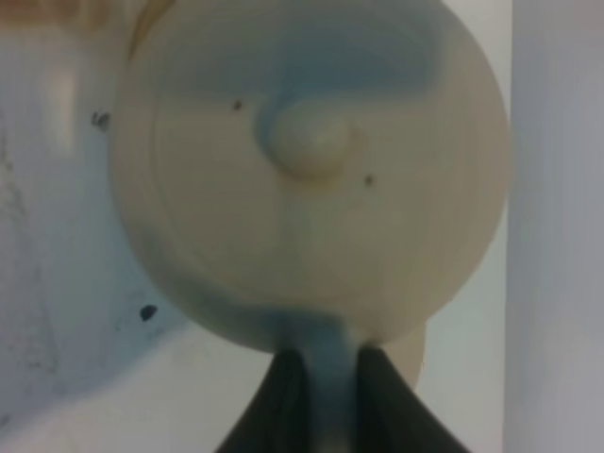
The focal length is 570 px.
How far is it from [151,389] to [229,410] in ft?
0.161

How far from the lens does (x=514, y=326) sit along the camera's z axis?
0.551 metres

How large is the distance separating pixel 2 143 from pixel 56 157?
1.6cm

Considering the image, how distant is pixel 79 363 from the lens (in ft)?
0.647

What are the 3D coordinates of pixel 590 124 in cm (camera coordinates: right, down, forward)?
(21.8, -7.9, 44.2)

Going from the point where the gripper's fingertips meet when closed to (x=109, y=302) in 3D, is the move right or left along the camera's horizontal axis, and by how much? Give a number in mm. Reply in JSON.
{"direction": "left", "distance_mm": 71}

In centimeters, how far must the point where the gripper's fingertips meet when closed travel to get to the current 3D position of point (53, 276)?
10.6

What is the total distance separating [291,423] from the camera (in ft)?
0.290

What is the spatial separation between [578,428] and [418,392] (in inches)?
9.54

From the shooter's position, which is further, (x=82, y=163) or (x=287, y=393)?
(x=82, y=163)

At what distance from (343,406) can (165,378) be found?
0.138 metres

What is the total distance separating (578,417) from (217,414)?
43.0 cm

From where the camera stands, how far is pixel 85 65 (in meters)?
0.185

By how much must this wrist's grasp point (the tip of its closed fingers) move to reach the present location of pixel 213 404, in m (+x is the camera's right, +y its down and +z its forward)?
(-0.042, 0.047, 0.131)

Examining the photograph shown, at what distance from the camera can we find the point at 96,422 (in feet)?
0.675

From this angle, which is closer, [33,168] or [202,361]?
[33,168]

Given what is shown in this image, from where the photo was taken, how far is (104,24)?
187 mm

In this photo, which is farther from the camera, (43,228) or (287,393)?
(43,228)

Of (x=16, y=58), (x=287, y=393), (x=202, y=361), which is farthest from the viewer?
(x=202, y=361)

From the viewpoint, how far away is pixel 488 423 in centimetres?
53.2

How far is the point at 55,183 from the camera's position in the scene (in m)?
0.182

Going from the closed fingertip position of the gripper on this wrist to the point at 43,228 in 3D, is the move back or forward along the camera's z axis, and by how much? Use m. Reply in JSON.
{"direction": "forward", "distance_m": 0.061}

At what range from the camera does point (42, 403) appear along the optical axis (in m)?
0.189

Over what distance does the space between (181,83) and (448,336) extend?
350mm

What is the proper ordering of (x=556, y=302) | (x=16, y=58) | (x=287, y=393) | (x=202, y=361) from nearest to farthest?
(x=287, y=393)
(x=16, y=58)
(x=202, y=361)
(x=556, y=302)

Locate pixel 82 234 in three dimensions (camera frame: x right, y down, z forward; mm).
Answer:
(-73, 2, 192)

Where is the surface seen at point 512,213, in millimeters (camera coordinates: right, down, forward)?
(184, -12, 511)
